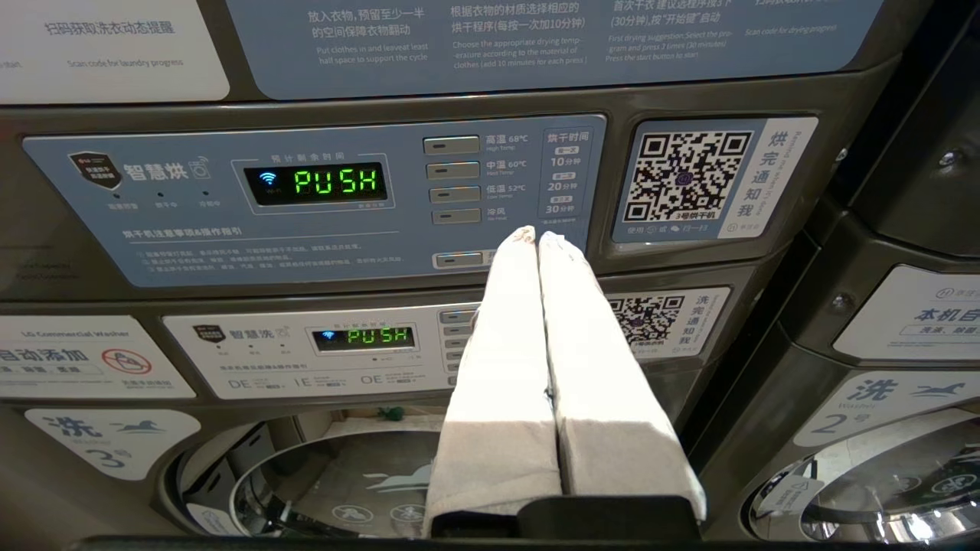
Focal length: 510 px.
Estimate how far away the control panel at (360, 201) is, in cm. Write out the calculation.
True size ≈ 28.0 cm
Edge pixels: (77, 213), (593, 192)
Size in pixels = √((593 − 77)² + (213 − 192)²) = 516 px
Depth = focal length × true size / size in pixels = 510 × 28.0 / 516 = 27.7 cm
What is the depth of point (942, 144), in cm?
31.1
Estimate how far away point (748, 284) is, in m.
0.372
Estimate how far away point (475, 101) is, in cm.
23.5
